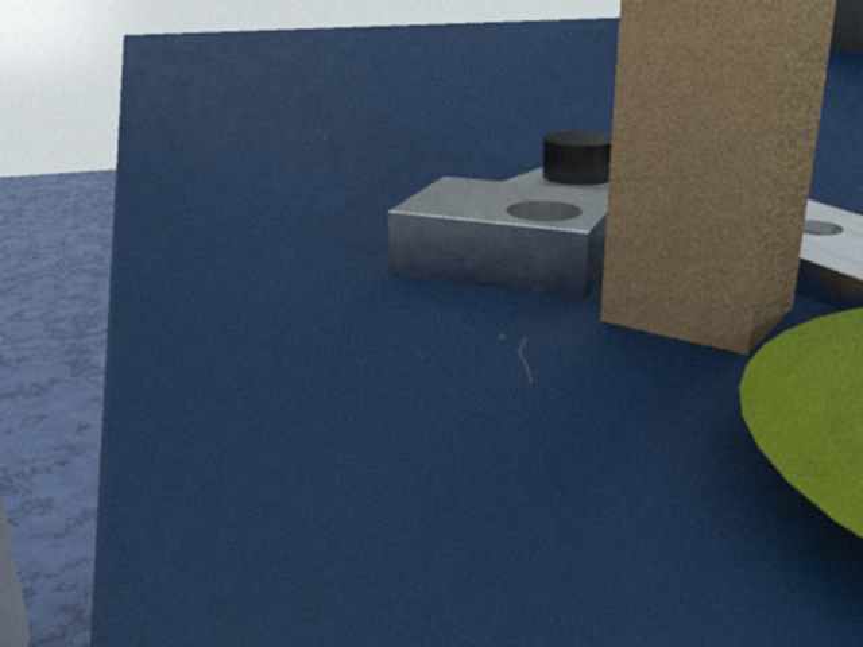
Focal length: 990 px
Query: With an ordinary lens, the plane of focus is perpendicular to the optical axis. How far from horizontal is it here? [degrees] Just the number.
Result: 68
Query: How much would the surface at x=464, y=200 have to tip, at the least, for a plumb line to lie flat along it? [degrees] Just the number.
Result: 90
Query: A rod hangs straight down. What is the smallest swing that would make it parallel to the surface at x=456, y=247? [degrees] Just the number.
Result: 0
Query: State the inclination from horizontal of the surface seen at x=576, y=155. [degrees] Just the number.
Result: 90
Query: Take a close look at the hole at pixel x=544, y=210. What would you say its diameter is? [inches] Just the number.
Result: 1.2
